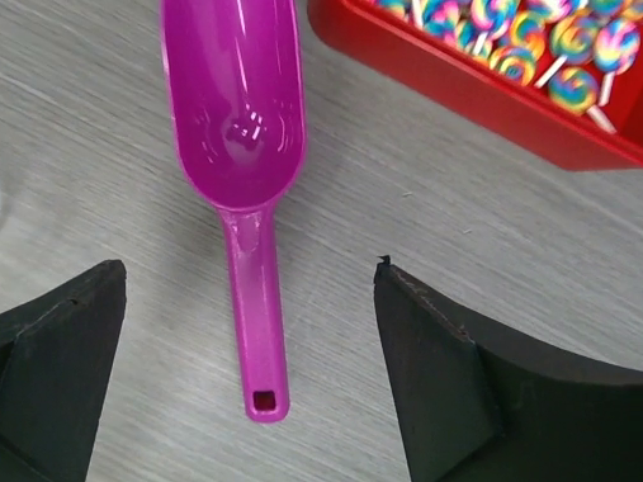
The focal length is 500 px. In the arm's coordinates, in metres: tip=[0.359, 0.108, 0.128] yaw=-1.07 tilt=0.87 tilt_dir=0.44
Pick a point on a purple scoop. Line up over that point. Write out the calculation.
Purple scoop: at (231, 50)
Spot straight below the gripper: (239, 256)
Error right in the image ≈ -0.004 m
Error up in the image ≈ 0.092 m
Image right, in the arm's axes = (cos(yaw), sin(yaw)) = (cos(-1.07), sin(-1.07)) = (0.480, -0.877)
Image up, in the arm's axes = (-sin(yaw), cos(yaw)) = (0.877, 0.480)
Move = error right × image right + error up × image up = -0.004 × (0.480, -0.877) + 0.092 × (0.877, 0.480) = (0.079, 0.048) m
Goal = tip + move = (0.359, 0.108) + (0.079, 0.048) = (0.438, 0.156) m
Length of the move = √(0.079² + 0.048²) = 0.092 m
Lined up to begin with (within 0.02 m)? 0.092 ≥ 0.02, so no
